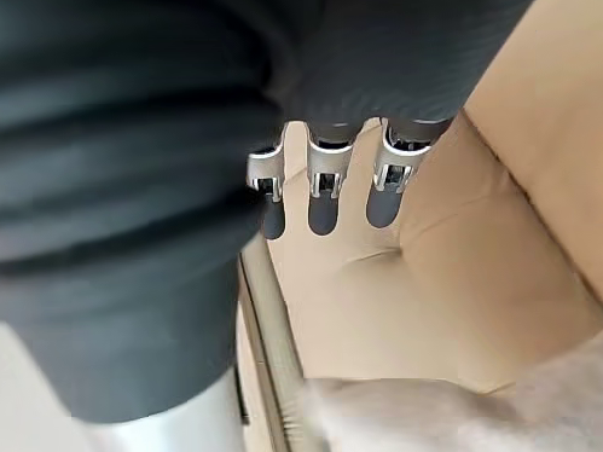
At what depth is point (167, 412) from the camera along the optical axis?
0.060 m

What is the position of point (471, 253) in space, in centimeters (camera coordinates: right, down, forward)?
(19.4, 3.2, 41.9)

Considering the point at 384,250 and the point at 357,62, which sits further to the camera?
the point at 384,250

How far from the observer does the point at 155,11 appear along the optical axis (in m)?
0.040

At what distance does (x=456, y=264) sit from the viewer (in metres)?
0.423

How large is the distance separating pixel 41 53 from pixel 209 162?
0.072 feet

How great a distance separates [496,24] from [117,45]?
0.208 feet

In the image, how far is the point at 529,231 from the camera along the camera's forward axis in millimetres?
402

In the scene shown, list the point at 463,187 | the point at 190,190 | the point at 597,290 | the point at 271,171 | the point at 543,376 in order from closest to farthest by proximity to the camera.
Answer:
1. the point at 190,190
2. the point at 543,376
3. the point at 271,171
4. the point at 597,290
5. the point at 463,187

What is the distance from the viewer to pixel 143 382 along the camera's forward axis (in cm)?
5.7

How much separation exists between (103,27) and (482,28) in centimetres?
6.2

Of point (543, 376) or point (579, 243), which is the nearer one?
point (543, 376)

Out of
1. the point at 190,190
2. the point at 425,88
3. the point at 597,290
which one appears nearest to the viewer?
the point at 190,190

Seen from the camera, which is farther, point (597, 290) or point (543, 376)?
point (597, 290)

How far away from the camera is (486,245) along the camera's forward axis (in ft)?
1.360

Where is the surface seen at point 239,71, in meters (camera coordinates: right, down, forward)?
(-0.008, -0.021, 0.051)

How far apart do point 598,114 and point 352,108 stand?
1.078 feet

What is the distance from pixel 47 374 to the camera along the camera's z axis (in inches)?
2.27

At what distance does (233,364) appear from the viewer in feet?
0.230

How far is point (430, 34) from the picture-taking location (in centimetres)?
6.6

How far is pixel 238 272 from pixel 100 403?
0.103 ft

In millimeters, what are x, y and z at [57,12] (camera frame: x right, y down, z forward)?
(-23, -20, 36)

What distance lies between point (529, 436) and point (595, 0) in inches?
13.48
